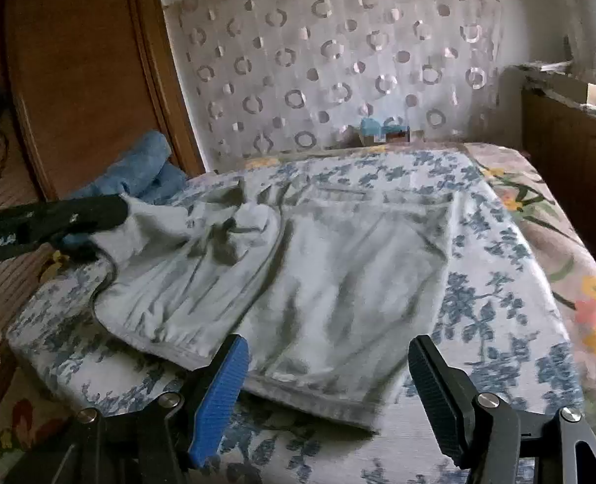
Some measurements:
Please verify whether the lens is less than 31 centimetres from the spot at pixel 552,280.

No

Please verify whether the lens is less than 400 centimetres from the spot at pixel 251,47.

Yes

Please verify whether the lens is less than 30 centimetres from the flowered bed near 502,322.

Yes

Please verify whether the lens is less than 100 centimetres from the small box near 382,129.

No

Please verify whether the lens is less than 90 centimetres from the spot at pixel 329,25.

No

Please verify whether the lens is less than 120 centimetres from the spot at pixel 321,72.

No

